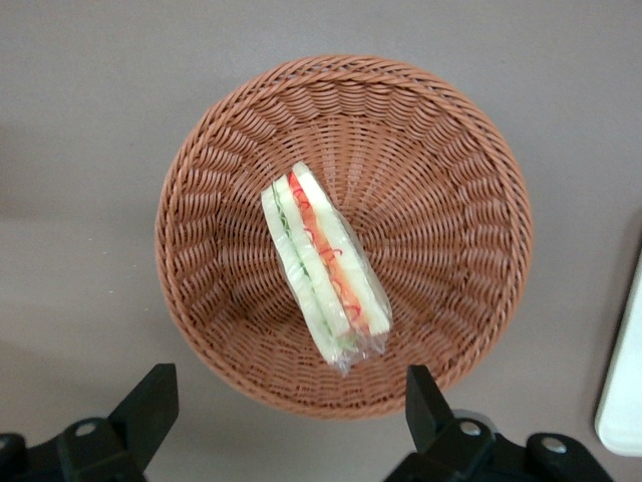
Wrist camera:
Locate any tray with one point.

(624, 392)

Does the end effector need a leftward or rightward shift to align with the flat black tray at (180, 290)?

This image doesn't seem to have a flat black tray in it.

Quick check: fingertips to the basket at (451, 191), along the approach axis, how far?

approx. 7.2 inches

What lateral offset do the fingertips have to make up to be aligned with the sandwich at (323, 259)?

right 0.5 inches

